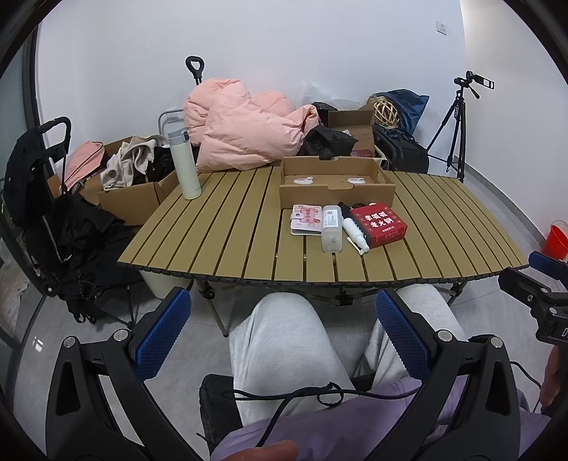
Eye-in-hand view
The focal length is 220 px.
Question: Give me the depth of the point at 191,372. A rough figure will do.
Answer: 62 centimeters

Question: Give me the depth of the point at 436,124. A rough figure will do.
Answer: 106 centimeters

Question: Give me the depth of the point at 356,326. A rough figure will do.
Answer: 77 centimeters

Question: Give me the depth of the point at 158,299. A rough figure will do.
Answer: 88 centimeters

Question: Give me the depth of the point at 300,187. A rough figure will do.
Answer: 53 centimeters

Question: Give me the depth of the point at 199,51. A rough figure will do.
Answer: 89 centimeters

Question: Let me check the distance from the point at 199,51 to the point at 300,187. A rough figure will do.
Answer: 112 centimeters

